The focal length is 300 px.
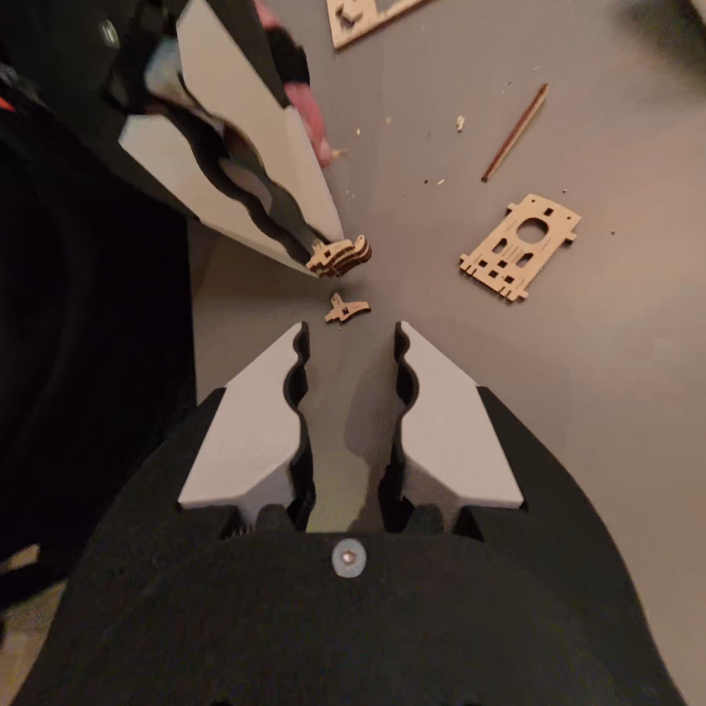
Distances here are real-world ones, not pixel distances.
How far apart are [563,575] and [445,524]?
2.2cm

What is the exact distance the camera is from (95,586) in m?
0.05

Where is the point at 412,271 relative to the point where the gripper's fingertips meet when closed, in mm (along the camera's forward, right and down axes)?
(9, 32, -30)

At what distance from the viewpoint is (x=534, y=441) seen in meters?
0.07

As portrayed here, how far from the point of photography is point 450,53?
17.9cm

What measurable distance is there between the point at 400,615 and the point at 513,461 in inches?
1.69

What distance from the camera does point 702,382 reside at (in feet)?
0.37

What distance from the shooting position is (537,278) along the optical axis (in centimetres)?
14.0

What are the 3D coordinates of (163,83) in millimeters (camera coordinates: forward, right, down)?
(130, -83, -118)

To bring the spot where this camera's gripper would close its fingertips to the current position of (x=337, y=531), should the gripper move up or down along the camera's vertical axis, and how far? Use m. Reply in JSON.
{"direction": "down", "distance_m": 0.104}

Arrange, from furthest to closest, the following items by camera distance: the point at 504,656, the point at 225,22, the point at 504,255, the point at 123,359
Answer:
the point at 123,359
the point at 504,255
the point at 225,22
the point at 504,656

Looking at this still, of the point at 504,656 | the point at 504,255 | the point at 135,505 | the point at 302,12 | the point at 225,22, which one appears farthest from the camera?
the point at 302,12

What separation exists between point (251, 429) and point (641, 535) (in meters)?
0.15

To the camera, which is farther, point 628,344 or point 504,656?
point 628,344

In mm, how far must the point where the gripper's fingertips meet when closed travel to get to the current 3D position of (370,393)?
37

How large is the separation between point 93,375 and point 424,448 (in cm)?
20.3

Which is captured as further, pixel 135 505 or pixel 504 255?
pixel 504 255

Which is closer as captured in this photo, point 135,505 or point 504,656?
point 504,656

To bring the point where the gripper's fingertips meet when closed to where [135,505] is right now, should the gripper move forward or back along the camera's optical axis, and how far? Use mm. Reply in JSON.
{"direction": "back", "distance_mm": 92}

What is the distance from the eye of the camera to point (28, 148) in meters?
0.18

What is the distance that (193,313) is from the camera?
0.21 m

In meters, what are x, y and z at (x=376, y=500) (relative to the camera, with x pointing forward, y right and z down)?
(0.145, 0.011, 0.072)

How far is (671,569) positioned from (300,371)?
151 millimetres

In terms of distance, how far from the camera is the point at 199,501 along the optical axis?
62 mm

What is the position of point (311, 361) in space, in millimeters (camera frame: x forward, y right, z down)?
(172, -24, 5)

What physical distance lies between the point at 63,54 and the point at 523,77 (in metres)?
0.21

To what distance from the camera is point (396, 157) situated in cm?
17.9
